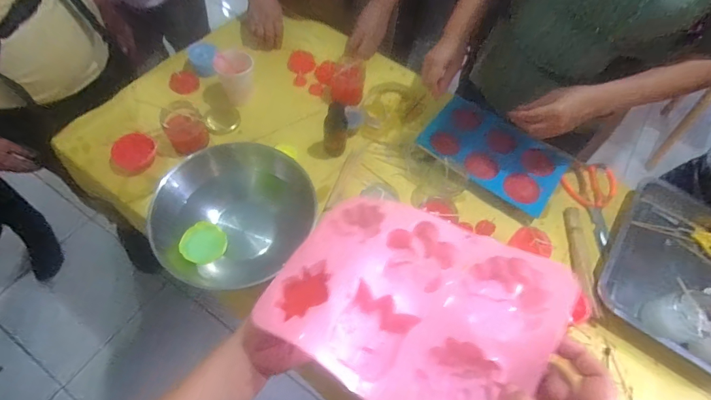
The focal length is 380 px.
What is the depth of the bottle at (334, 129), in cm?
71.6
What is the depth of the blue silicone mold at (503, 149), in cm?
74.3
